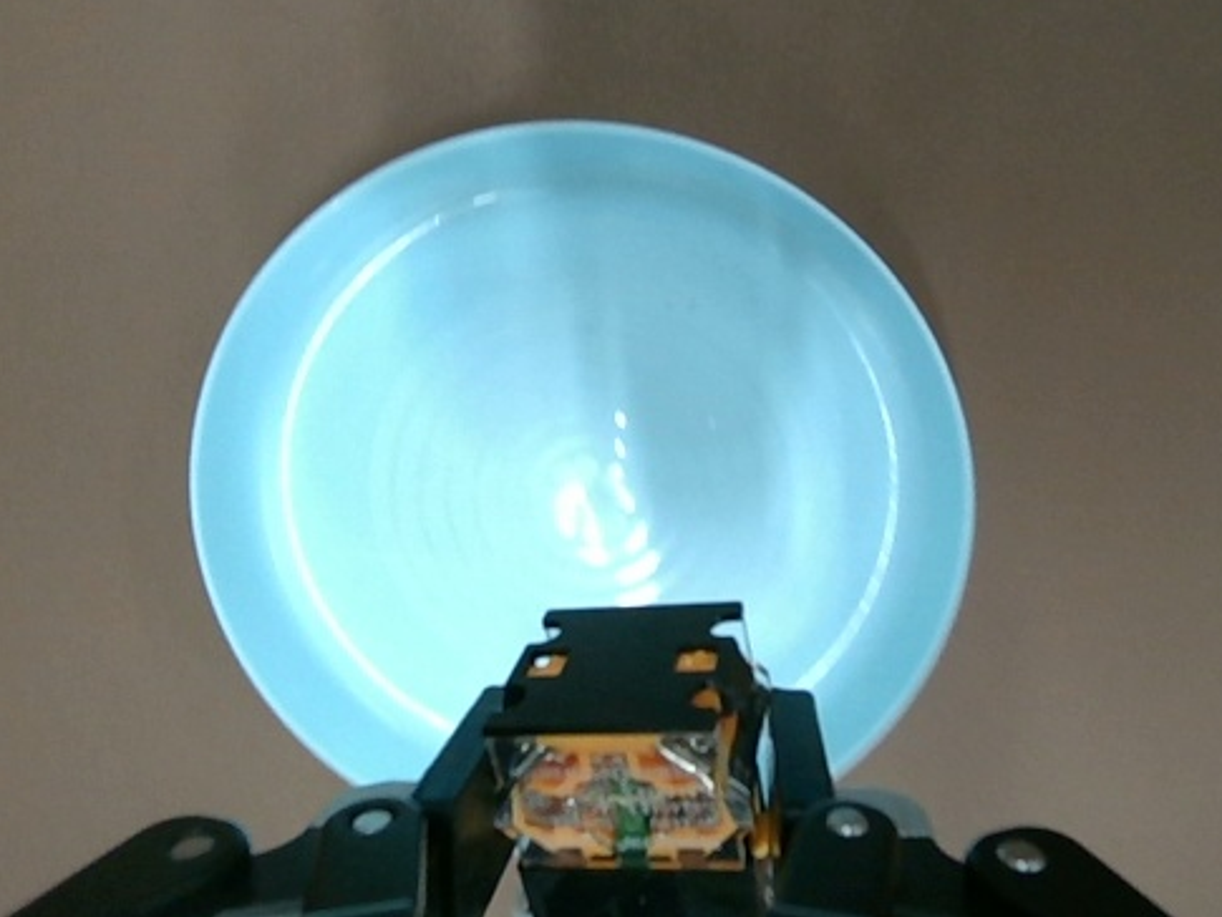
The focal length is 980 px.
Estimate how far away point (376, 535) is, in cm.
24.7
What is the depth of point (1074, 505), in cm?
25.4
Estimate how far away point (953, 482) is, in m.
0.235
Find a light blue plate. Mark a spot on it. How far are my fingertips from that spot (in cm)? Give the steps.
Where the fingertips would meet: at (642, 775), depth ≈ 16.4 cm
Light blue plate: at (563, 364), depth ≈ 23.8 cm
Forward = object depth − fingertip depth = 23.8 − 16.4 = 7.4 cm
Right of the fingertips ≈ -2.4 cm
Down from the fingertips ≈ -7.3 cm
Straight-line distance = √(forward² + right² + down²) = √(7.4² + (-2.4)² + (-7.3)²) = 10.7 cm
